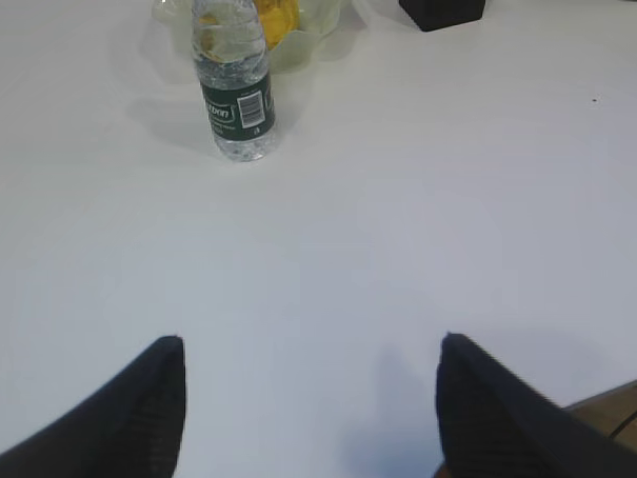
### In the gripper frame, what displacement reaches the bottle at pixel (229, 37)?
5.7cm left / 7.2cm up / 30.8cm forward.

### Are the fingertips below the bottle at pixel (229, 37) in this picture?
Yep.

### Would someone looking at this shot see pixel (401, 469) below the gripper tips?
Yep.

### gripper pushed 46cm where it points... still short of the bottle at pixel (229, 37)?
Nope.

